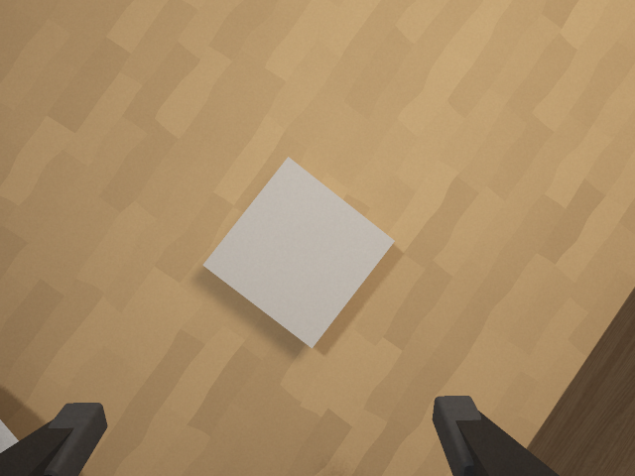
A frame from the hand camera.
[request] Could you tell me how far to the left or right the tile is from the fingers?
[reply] Right: 0.4 centimeters
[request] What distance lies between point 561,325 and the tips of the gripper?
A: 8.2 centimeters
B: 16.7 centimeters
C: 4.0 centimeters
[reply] B
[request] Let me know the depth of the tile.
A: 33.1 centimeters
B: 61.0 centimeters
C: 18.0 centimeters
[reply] C
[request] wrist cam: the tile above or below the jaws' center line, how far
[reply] Up: 0.2 centimeters
